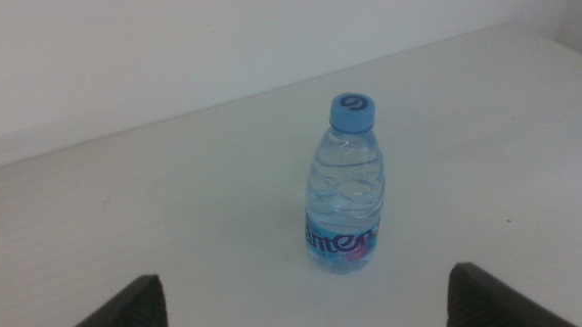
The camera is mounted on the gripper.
**Question:** Does the bottle located at <345, 188> appear on the left or right relative to the tool tip? Format: JSON
**Answer:** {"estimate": "right"}

**Question:** remaining end effector advance to the bottle located at <345, 188>? (Unit: cm) Round it. Format: JSON
**Answer:** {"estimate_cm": 23}

